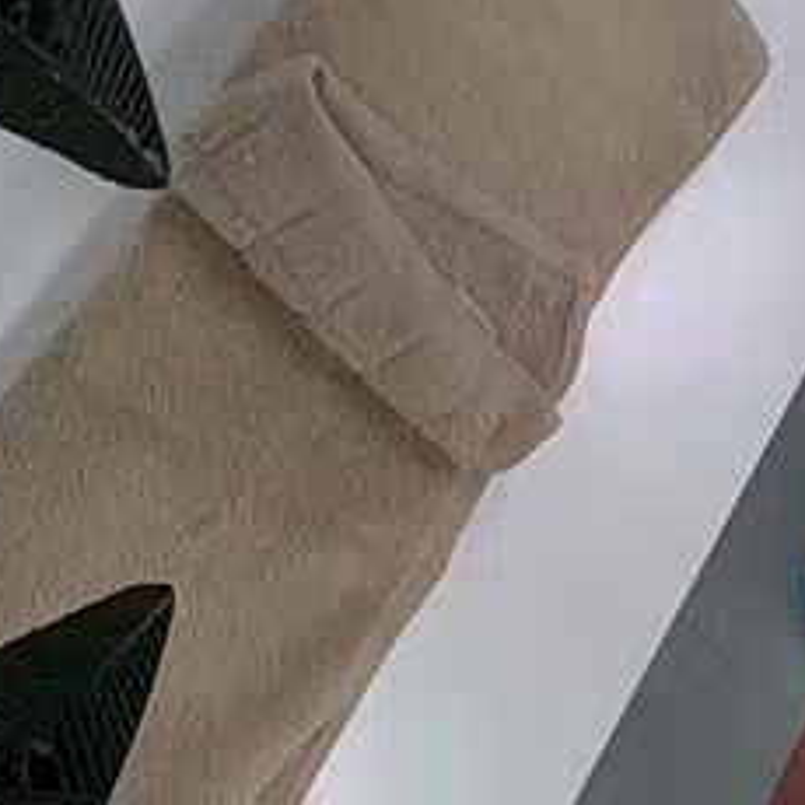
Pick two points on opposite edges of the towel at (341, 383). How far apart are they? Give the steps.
True span ≈ 15.8 cm
Edge pixels: (138, 244), (484, 481)
Span in the image = √((484 - 138)² + (481 - 244)²) = 419 px
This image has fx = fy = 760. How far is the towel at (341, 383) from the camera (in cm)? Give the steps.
Depth = focal length × true span / span in the image = 760 × 15.8 / 419 = 28.7 cm
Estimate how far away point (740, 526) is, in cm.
163.5
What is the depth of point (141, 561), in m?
0.251
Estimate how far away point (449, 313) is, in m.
0.263
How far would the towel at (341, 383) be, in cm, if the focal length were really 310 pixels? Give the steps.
Depth = focal length × true span / span in the image = 310 × 15.8 / 419 = 11.7 cm
